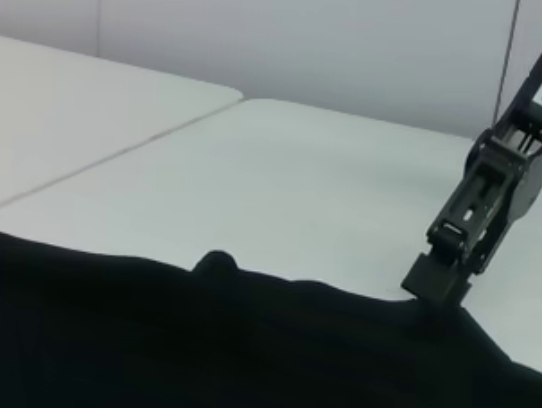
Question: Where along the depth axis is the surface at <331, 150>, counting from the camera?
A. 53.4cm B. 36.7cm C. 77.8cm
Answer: C. 77.8cm

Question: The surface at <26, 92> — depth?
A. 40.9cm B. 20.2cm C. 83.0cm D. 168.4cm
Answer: C. 83.0cm

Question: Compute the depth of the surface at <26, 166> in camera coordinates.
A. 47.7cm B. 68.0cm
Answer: B. 68.0cm

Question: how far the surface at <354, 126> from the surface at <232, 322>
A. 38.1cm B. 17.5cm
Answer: A. 38.1cm

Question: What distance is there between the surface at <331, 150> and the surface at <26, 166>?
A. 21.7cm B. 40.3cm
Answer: A. 21.7cm

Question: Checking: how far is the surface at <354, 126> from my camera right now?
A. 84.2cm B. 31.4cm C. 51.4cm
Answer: A. 84.2cm

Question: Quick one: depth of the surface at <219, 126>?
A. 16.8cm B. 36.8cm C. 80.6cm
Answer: C. 80.6cm

